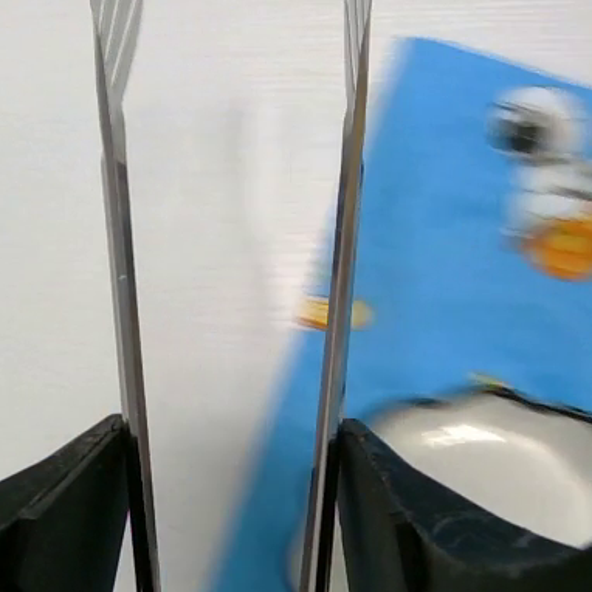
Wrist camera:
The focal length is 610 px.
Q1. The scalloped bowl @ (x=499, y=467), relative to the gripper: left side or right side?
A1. right

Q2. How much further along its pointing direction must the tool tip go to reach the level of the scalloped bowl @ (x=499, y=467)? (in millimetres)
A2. 44

